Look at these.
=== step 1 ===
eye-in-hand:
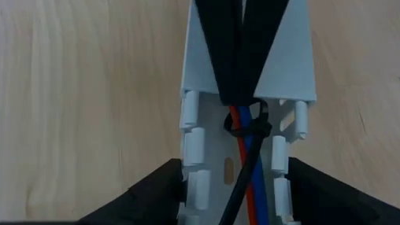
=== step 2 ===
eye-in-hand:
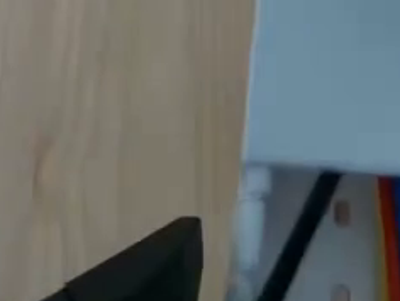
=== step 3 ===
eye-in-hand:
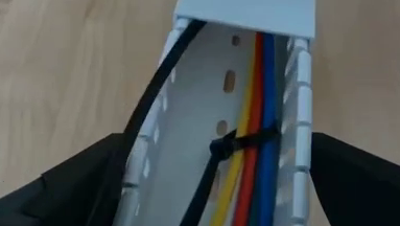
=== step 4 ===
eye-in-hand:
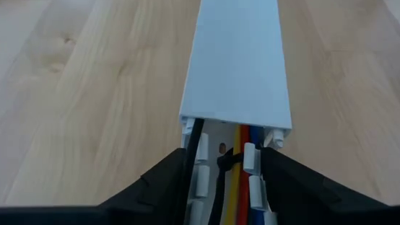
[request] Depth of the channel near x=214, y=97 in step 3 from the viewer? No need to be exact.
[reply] 15 centimetres
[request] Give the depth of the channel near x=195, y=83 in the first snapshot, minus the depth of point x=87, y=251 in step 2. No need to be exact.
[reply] -5 centimetres
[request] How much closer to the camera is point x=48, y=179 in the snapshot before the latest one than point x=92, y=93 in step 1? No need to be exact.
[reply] 7 centimetres
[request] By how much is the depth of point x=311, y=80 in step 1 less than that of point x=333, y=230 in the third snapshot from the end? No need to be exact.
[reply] 4 centimetres
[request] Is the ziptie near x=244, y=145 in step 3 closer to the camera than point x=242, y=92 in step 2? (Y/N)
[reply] Y
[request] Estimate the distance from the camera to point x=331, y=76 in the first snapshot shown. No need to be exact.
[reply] 15 centimetres
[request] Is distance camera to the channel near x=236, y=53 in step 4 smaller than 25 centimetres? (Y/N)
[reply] Y
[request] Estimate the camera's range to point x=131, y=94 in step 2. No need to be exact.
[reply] 16 centimetres
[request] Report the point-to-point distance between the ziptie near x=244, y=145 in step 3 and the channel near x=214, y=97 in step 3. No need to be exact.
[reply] 3 centimetres
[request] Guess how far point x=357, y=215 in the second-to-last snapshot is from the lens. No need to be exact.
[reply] 8 centimetres
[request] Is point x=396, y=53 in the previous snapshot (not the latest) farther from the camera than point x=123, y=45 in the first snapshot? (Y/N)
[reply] Y
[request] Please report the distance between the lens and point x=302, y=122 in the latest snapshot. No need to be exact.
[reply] 16 centimetres
